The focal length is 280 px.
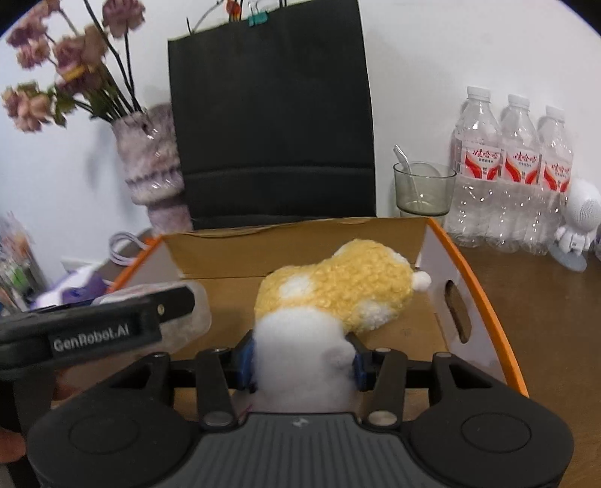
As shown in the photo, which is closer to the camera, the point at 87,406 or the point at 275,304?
the point at 87,406

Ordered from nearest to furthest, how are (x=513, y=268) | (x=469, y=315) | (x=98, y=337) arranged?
(x=98, y=337) → (x=469, y=315) → (x=513, y=268)

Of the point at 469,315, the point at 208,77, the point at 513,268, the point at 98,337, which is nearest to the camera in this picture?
the point at 98,337

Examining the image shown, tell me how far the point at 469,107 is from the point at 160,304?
0.40m

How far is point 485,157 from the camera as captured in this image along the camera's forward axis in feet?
0.90

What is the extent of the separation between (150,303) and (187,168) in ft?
0.90

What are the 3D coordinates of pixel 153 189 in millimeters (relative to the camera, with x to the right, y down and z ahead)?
(-227, -124, 371)

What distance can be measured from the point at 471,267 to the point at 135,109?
0.52m

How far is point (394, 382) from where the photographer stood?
0.236 ft

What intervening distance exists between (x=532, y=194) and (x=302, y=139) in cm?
31.9

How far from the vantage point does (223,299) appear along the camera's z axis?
0.32 meters

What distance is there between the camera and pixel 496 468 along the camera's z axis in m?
0.03

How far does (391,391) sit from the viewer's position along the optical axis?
6.8 cm

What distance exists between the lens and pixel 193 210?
1.222ft

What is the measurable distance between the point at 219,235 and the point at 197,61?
227 millimetres

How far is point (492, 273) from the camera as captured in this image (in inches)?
11.94

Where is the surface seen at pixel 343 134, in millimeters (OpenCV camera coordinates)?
(43, -142, 263)

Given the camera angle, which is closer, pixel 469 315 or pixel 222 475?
pixel 222 475

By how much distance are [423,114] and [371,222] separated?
7.54 inches

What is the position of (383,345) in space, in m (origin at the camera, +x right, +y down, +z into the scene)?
(0.074, 0.068, 0.240)

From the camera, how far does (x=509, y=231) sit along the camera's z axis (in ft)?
1.09

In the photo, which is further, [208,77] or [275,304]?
[208,77]

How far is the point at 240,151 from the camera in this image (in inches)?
12.26
